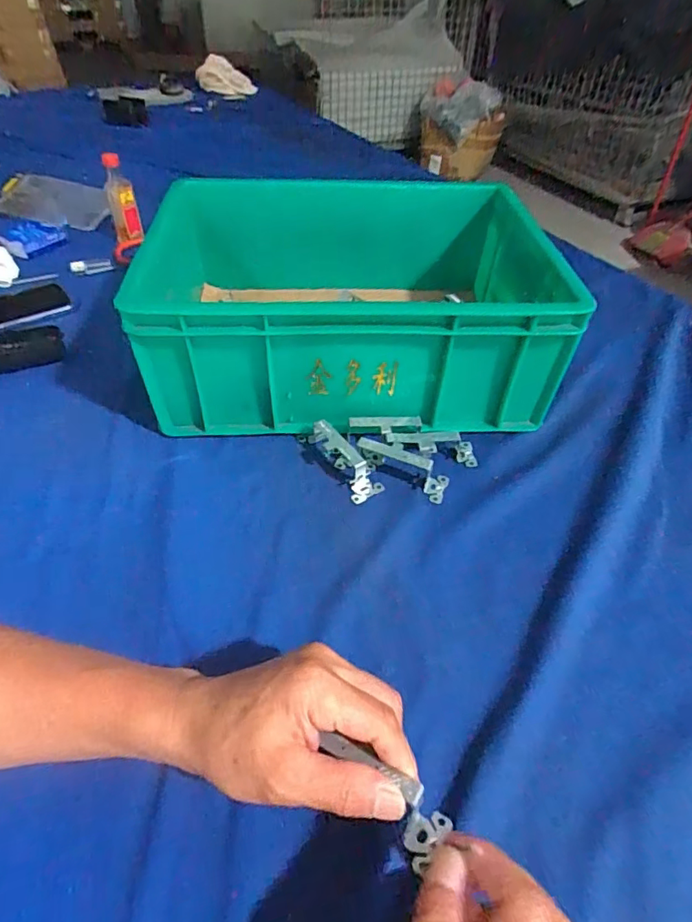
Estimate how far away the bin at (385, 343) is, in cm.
57.1
